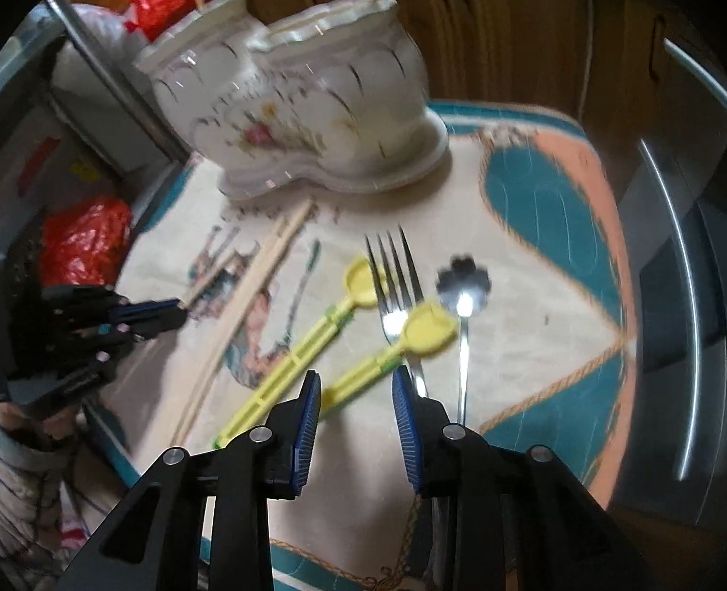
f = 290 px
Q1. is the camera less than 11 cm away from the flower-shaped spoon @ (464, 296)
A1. Nope

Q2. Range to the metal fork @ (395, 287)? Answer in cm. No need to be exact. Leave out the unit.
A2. 15

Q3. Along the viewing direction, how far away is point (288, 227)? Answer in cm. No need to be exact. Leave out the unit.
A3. 19

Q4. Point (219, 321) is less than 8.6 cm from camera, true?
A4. Nope

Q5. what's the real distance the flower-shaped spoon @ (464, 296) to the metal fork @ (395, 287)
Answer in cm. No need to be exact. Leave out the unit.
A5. 4

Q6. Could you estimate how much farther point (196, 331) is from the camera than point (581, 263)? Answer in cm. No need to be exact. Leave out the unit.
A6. 5

